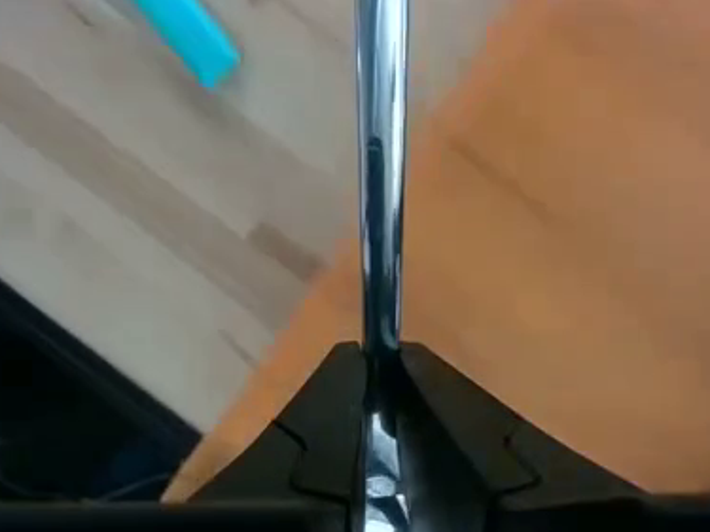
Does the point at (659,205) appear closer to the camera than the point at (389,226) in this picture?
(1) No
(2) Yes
(1) No
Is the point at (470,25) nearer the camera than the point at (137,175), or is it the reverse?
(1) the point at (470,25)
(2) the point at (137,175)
(1) the point at (470,25)
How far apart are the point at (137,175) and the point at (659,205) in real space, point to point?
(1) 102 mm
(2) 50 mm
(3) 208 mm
(3) 208 mm
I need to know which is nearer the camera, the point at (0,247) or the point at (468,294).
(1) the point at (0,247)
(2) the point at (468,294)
(2) the point at (468,294)
